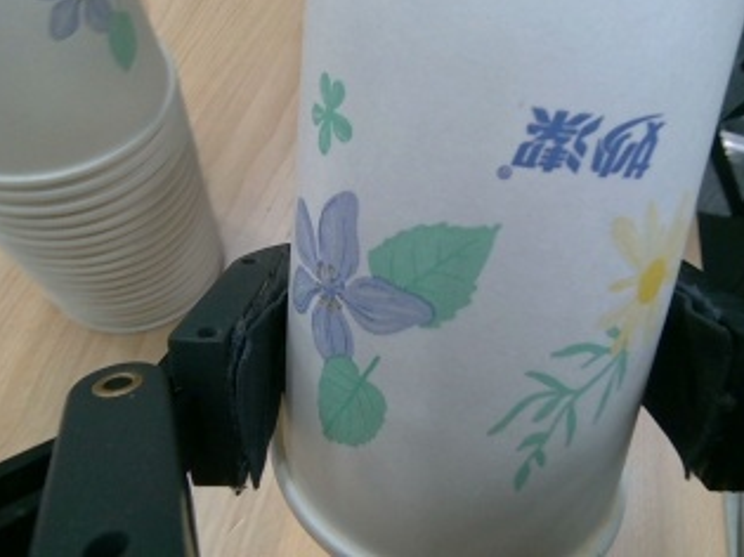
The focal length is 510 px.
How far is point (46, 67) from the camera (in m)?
0.113
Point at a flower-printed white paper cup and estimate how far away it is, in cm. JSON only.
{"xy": [511, 116], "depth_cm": 5.4}
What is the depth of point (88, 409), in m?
0.060
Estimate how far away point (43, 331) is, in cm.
20.3
